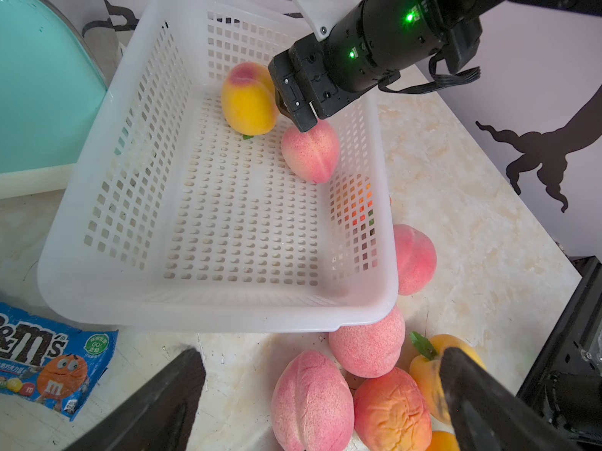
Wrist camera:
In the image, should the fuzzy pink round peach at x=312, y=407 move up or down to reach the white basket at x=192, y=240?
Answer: Up
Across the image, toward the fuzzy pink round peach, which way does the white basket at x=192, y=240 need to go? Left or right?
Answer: Right
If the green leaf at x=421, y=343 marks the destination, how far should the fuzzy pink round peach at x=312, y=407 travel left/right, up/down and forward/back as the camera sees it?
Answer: 0.129 m to the right / 0.003 m up / 0.099 m forward
